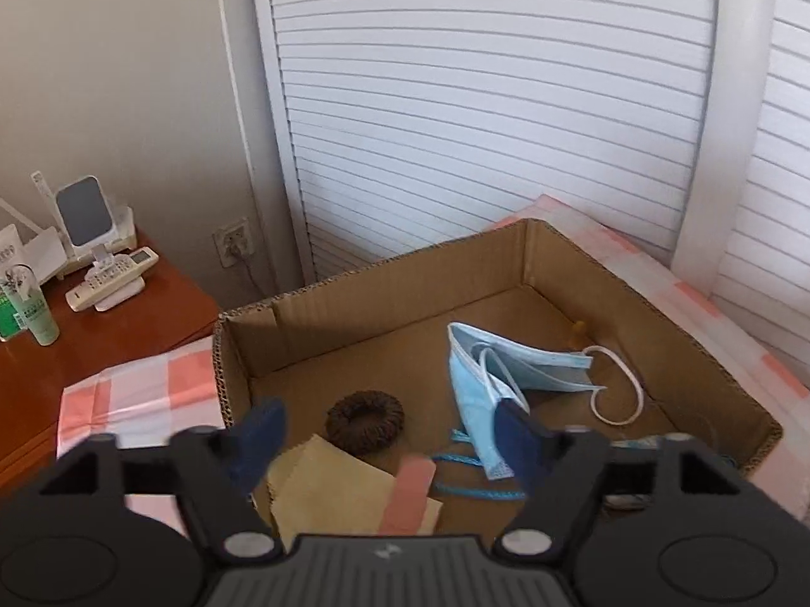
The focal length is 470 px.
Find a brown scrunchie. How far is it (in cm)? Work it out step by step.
Location: (365, 420)
Opposite edges: (326, 432), (403, 412)
Size in the image = sqrt((403 - 326)**2 + (432 - 412)**2) = 80 px
Actual size ~ 4.7 cm
Depth = focal length * actual size / size in the image = 470 * 4.7 / 80 = 27.6 cm
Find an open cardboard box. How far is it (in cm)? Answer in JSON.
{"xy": [526, 243], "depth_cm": 36.0}
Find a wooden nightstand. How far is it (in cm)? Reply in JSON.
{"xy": [14, 414], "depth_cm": 37.5}
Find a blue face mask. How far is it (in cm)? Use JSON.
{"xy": [495, 376], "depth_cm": 25.7}
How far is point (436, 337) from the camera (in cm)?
34.3
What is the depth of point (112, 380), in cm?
33.7
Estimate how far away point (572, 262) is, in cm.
31.9
